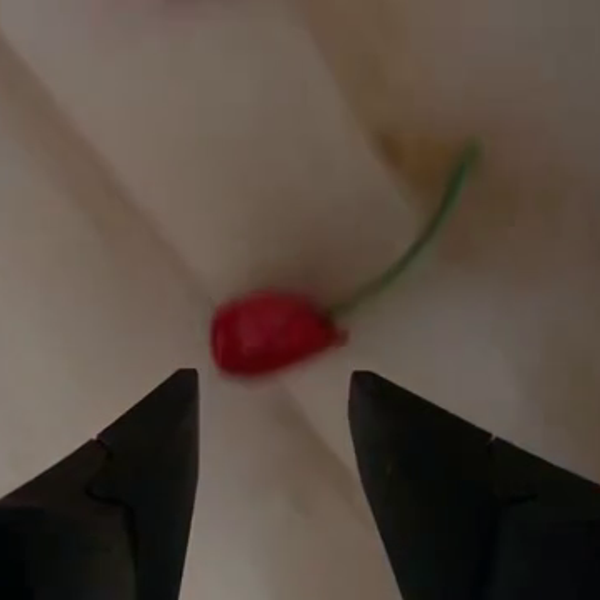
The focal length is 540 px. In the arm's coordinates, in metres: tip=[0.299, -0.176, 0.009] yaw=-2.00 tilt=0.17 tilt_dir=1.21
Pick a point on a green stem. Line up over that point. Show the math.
Green stem: pixel (342, 309)
Going straight down, the gripper lands at: (278, 382)
Offset right in the picture ~ 0.012 m
Offset up in the picture ~ 0.012 m
Picture right, in the arm's axes = (cos(yaw), sin(yaw)) = (cos(-2.00), sin(-2.00)) = (-0.416, -0.909)
Picture up, in the arm's axes = (-sin(yaw), cos(yaw)) = (0.909, -0.416)
Move = offset right * picture right + offset up * picture up = 0.012 * (-0.416, -0.909) + 0.012 * (0.909, -0.416) = (0.006, -0.016) m
New position = tip + move = (0.299, -0.176) + (0.006, -0.016) = (0.305, -0.192) m
Length of the move = sqrt(0.006**2 + (-0.016)**2) = 0.017 m
Lined up already (within 0.02 m)? 0.017 < 0.02, so yes
